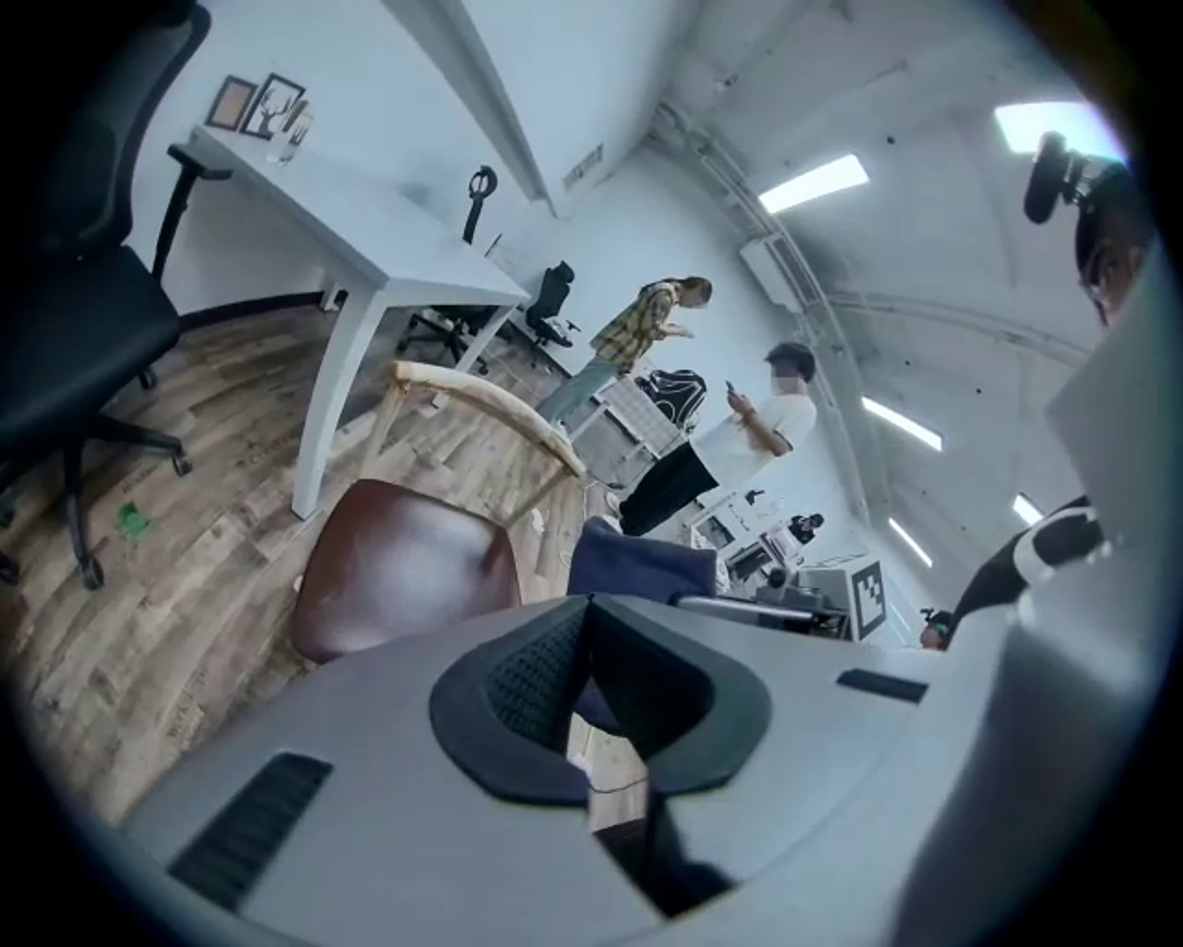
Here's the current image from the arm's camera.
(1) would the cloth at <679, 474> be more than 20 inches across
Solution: No
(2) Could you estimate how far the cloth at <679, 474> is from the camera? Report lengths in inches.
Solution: 65.5 inches
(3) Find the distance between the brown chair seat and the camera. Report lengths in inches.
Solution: 15.7 inches
